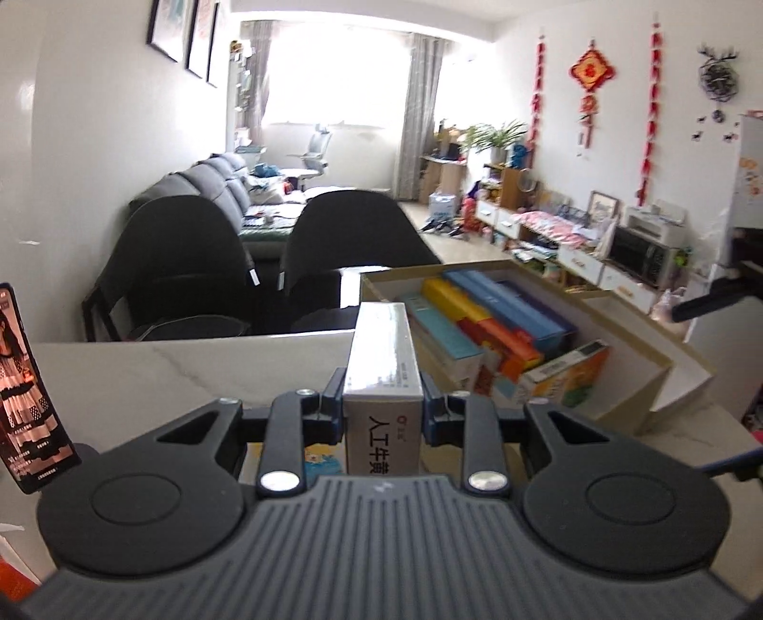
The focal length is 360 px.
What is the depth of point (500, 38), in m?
3.089
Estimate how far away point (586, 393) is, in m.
0.376
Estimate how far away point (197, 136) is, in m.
2.034
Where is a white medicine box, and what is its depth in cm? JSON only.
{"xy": [382, 356], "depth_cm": 15.4}
